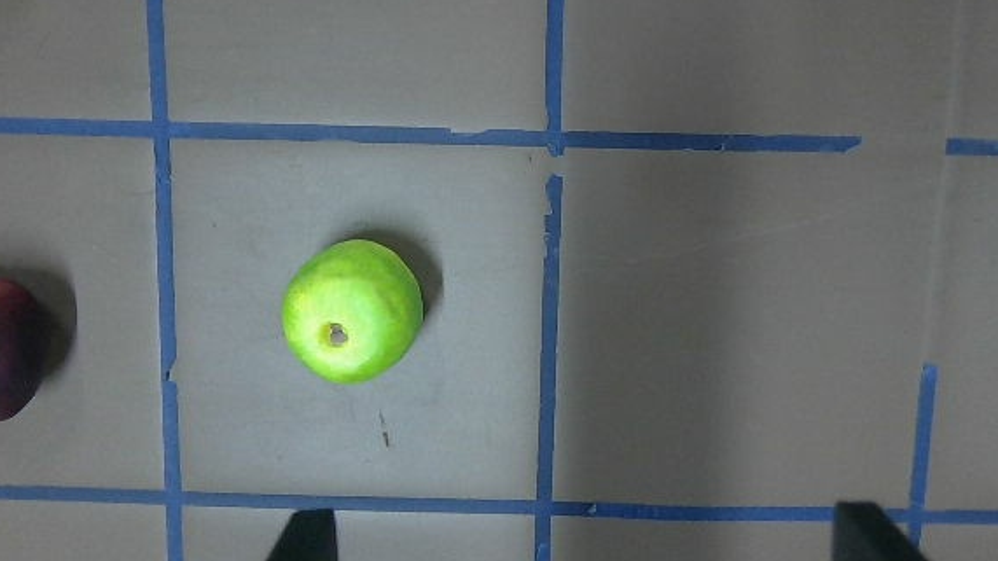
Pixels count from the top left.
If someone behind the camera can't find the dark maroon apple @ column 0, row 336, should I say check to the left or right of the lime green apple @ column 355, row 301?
Left
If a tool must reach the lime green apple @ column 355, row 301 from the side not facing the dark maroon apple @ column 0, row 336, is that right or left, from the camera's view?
Right
